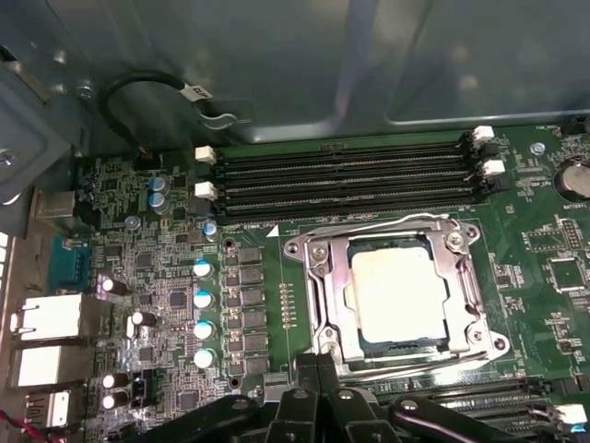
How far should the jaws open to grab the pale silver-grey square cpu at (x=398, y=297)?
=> About 45 millimeters.
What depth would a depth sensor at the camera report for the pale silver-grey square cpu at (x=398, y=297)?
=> About 172 millimeters.
